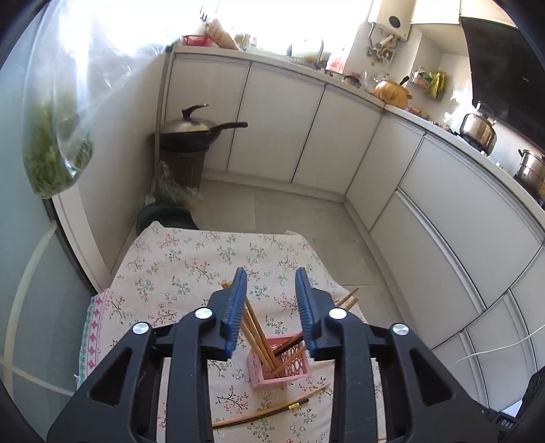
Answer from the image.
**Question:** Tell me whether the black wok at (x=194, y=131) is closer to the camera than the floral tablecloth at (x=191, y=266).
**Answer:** No.

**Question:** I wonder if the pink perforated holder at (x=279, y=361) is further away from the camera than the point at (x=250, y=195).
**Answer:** No.

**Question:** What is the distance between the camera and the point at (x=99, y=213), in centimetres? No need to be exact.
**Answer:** 48 centimetres.

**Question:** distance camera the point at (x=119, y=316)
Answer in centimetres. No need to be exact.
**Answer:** 30 centimetres.

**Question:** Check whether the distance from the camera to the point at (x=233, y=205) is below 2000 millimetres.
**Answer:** Yes.

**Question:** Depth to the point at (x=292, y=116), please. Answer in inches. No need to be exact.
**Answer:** 40 inches.

